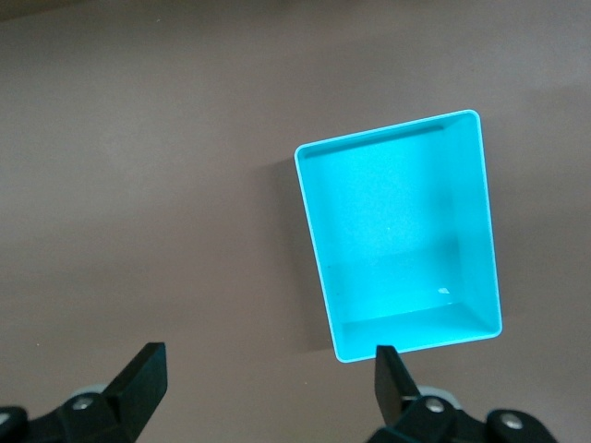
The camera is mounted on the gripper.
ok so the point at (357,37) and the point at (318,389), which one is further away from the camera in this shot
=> point at (318,389)
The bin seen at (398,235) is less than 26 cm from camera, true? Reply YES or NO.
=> NO
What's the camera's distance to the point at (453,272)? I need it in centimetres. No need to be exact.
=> 58
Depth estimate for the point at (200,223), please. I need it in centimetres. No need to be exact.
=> 59
